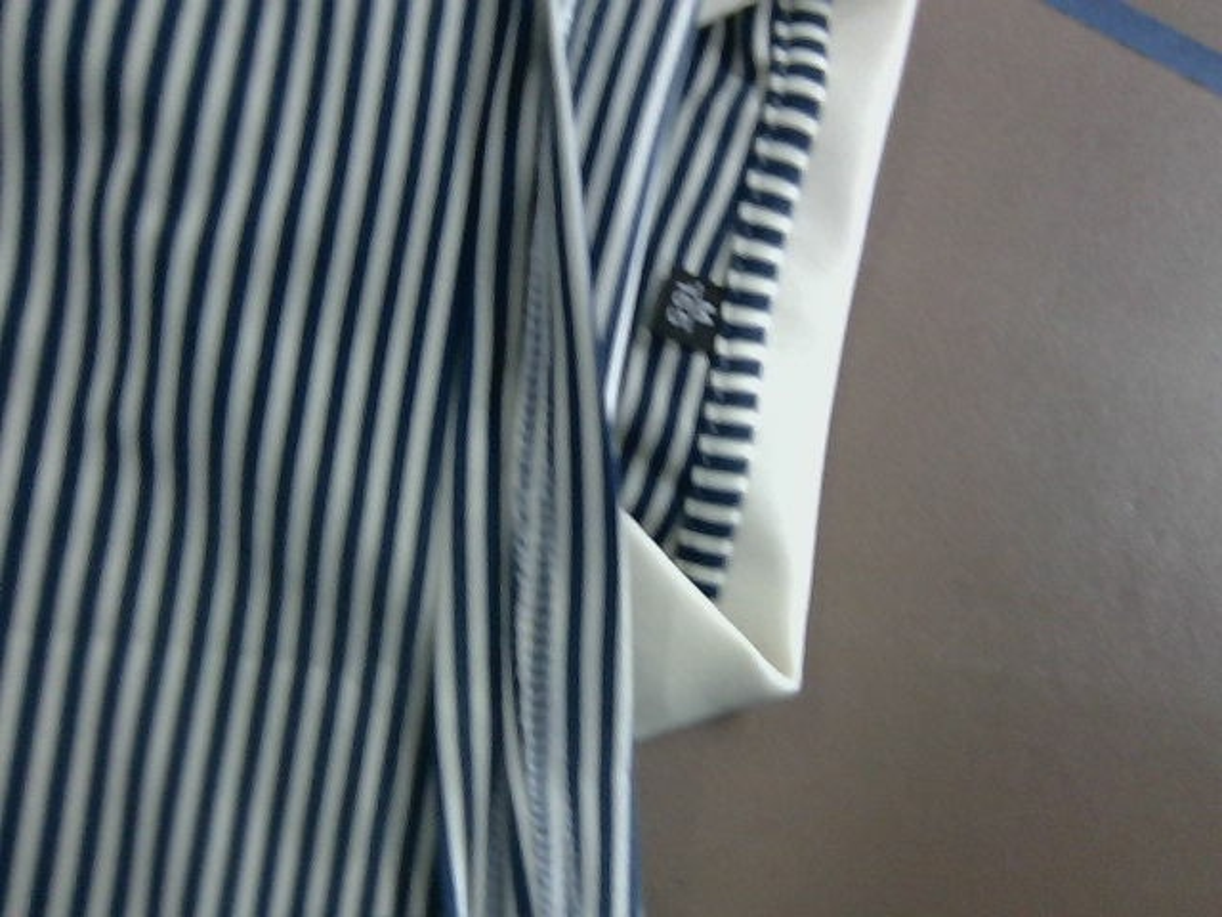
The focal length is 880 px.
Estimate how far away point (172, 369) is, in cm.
15.2
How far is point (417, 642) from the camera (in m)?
0.164
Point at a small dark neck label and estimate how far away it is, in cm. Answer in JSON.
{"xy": [684, 314], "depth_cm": 17.7}
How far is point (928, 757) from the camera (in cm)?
20.7
